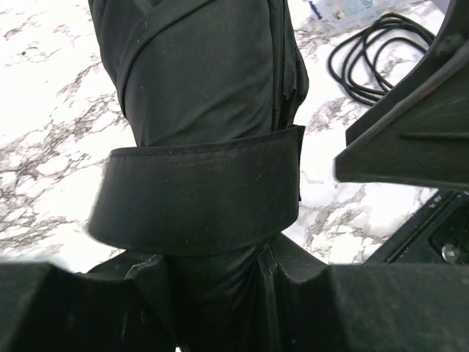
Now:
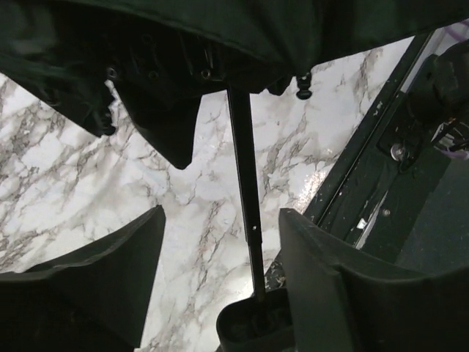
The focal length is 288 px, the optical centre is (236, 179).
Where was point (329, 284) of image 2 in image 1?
on the gripper
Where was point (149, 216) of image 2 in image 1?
on the gripper
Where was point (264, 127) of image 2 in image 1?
[320, 186]
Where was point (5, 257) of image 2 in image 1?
[26, 234]
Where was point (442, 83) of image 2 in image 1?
out of view
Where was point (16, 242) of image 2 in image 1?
[42, 222]
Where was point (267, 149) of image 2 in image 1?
[318, 208]
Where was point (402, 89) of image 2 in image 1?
[465, 191]
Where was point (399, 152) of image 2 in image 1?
[452, 253]
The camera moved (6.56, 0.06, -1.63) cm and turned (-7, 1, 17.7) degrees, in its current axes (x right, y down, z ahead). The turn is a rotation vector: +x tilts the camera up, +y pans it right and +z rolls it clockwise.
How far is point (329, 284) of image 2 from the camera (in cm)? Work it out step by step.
Same point in image 1: it moves with the camera, so can't triangulate
Depth by eye ≈ 7.6 cm
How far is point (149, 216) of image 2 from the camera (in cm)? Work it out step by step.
Same point in image 1: it moves with the camera, so can't triangulate
Depth by eye ≈ 12.6 cm
